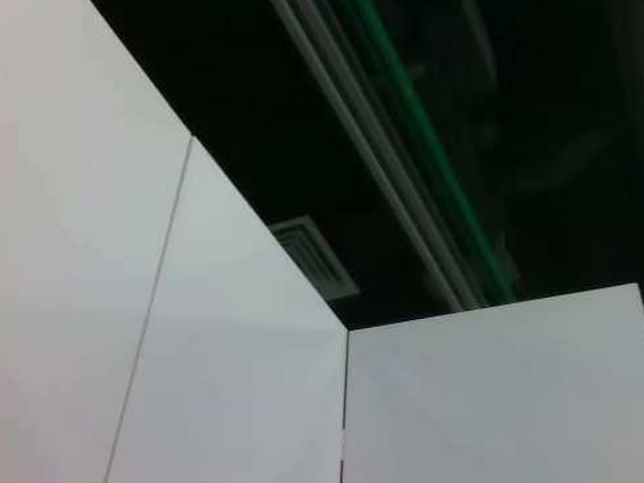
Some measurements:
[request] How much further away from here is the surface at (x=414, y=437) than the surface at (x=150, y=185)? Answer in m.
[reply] 0.24 m
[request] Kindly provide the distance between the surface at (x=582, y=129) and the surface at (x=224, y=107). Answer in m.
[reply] 1.29 m
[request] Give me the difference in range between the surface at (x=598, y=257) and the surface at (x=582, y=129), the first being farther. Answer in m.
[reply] 0.45 m
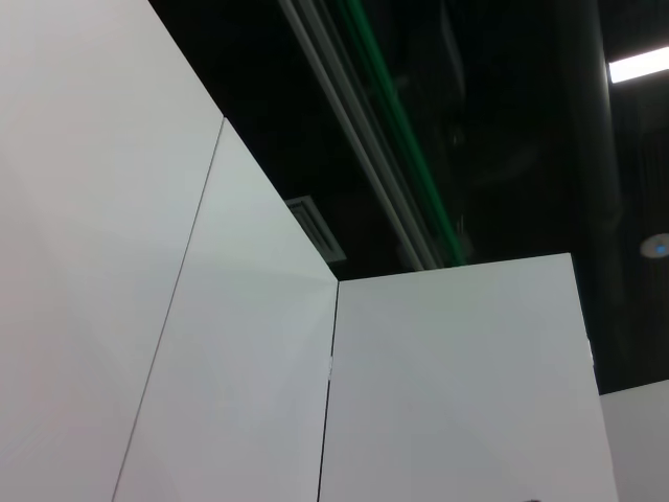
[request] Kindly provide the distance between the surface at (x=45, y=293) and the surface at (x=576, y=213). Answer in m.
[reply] 3.11 m
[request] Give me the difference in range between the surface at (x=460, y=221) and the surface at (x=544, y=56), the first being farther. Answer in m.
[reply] 0.63 m
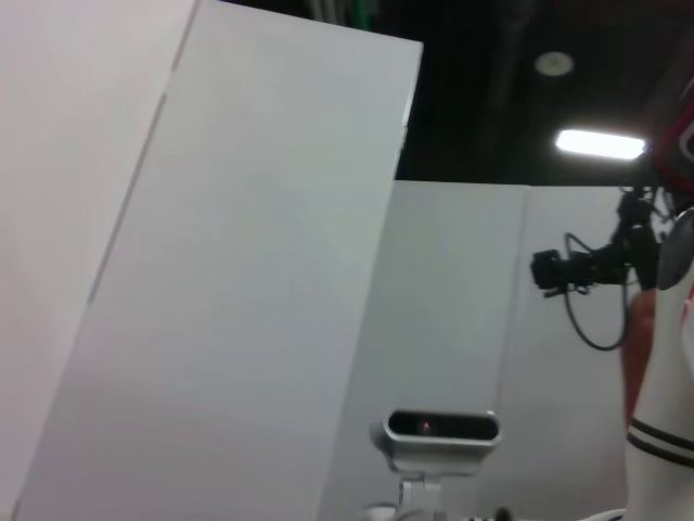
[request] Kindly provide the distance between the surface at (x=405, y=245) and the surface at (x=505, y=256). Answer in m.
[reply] 0.23 m
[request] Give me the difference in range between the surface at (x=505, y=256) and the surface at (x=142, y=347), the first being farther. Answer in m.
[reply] 0.56 m
